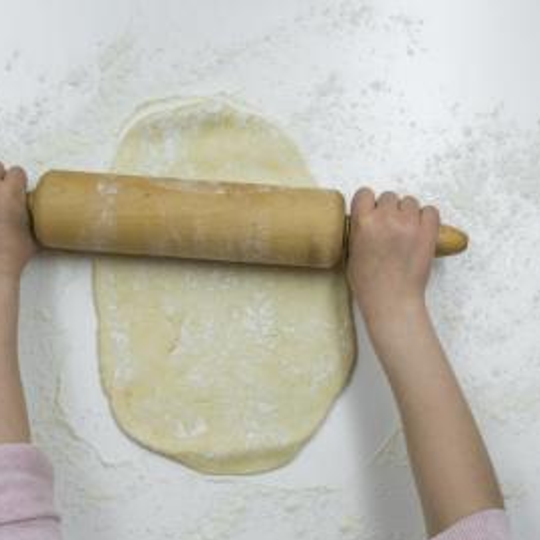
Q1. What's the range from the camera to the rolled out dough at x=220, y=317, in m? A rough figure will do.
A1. 1.19 m.

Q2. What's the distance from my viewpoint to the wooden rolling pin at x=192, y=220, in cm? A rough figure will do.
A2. 114 cm.

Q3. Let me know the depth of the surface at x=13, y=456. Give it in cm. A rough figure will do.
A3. 108 cm.

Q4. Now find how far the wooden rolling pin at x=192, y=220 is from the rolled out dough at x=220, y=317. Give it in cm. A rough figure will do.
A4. 9 cm.

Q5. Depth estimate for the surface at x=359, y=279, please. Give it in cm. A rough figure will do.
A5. 117 cm.

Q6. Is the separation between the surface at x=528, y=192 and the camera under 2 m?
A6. Yes.

